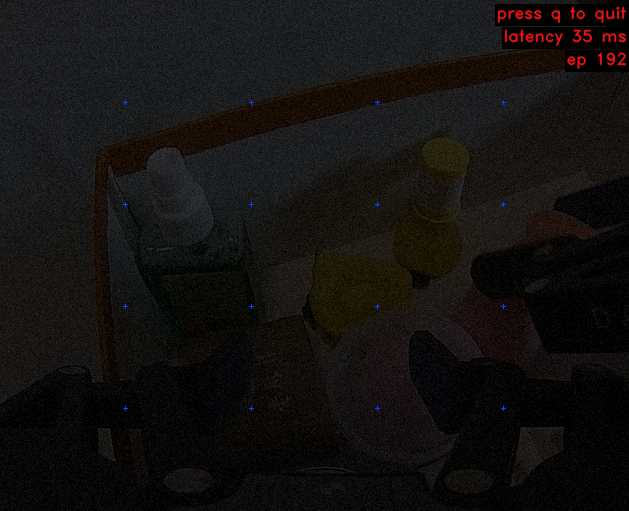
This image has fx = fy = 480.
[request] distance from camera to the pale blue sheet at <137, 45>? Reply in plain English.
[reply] The pale blue sheet at <137, 45> lies at roughly 17 inches from the camera.
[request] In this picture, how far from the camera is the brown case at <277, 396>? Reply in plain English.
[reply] The distance between the lens and the brown case at <277, 396> is 7 inches.
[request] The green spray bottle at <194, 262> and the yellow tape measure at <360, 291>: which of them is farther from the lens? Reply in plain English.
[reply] Comparing the green spray bottle at <194, 262> with the yellow tape measure at <360, 291>, the object at greater depth is the yellow tape measure.
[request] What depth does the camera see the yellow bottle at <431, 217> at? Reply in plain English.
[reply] Along the camera's viewing axis, the yellow bottle at <431, 217> is 9 inches out.
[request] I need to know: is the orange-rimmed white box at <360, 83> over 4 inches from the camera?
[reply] Yes
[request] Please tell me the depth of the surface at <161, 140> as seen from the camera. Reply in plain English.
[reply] The estimated depth of the surface at <161, 140> from the camera is 7 inches.
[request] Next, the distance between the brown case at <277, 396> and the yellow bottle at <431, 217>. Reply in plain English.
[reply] Taking depth into account, the brown case at <277, 396> and the yellow bottle at <431, 217> are 4 inches apart.
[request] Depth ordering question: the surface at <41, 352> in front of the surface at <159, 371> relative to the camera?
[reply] No
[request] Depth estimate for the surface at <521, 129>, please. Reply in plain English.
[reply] Looking through the camera, the surface at <521, 129> is about 10 inches away.
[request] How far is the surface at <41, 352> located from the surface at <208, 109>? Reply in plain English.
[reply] From the surface at <41, 352> to the surface at <208, 109> it is 9 inches.
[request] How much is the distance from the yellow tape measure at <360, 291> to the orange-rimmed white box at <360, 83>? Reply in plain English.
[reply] The Euclidean distance from the yellow tape measure at <360, 291> to the orange-rimmed white box at <360, 83> measures 4 inches.
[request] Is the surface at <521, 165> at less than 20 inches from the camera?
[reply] Yes
